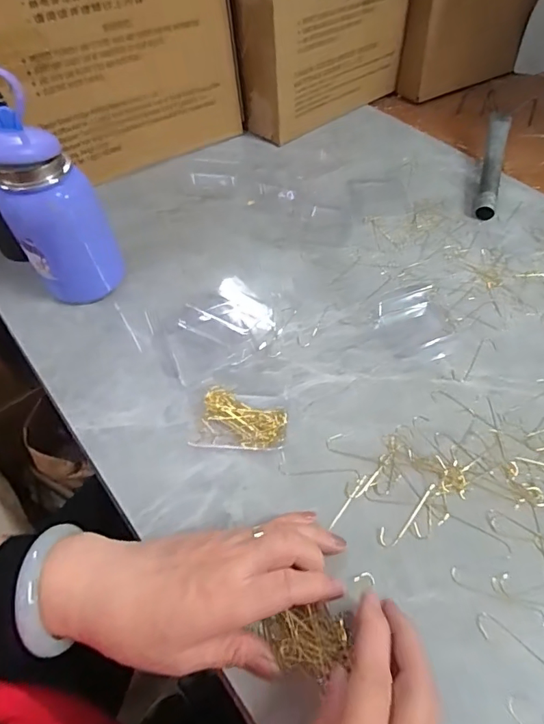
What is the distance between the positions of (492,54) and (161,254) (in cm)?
73.4

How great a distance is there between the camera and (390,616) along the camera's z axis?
0.28 m

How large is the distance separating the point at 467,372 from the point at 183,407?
0.832 feet

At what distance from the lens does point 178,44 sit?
536 mm

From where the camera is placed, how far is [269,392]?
409mm

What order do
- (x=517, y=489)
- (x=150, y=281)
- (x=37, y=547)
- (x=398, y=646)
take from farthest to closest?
(x=150, y=281) → (x=517, y=489) → (x=37, y=547) → (x=398, y=646)

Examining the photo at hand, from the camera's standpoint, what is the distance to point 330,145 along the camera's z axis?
25.16 inches

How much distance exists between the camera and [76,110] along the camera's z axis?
0.53 meters

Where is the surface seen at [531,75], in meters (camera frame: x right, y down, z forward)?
(0.525, -0.581, 0.794)

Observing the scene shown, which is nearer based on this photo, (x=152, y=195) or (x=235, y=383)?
(x=235, y=383)

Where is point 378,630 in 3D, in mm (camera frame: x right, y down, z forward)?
(60, 139, 257)

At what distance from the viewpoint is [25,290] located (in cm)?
50.5

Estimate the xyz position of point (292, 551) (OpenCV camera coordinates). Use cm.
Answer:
(1.7, 11.0, 29.3)

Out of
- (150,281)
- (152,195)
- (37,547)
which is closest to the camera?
(37,547)

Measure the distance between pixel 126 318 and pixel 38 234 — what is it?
0.10 metres

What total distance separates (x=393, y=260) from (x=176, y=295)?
238 millimetres

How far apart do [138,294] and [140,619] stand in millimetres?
306

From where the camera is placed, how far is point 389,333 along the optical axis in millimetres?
437

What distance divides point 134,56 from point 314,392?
1.474 feet

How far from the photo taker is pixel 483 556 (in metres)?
0.32

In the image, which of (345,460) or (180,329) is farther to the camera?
(180,329)

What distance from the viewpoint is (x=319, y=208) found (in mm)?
557

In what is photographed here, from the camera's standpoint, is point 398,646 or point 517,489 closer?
point 398,646
